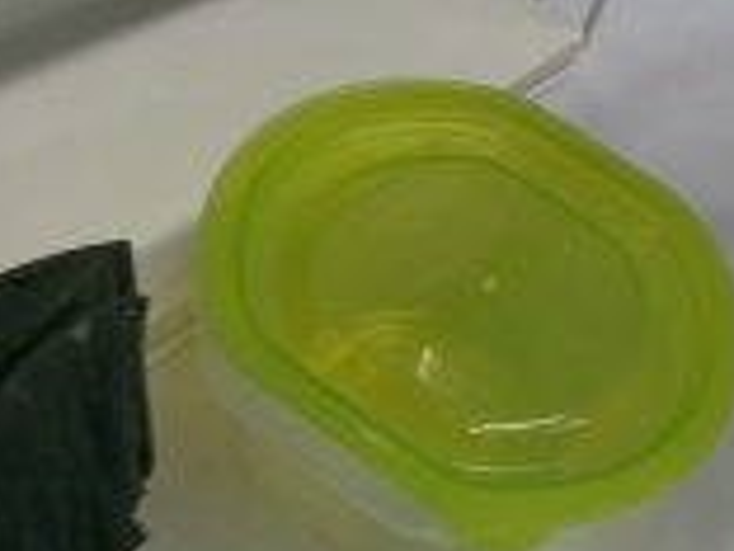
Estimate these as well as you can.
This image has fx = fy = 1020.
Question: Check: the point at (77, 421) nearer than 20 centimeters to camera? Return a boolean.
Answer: True

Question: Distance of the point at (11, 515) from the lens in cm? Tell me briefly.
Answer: The point at (11, 515) sits 7.6 centimeters from the camera.

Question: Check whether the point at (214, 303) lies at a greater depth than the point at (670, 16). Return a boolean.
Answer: False

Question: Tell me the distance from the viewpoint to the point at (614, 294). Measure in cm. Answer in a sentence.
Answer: The estimated depth of the point at (614, 294) from the camera is 20.3 centimeters.

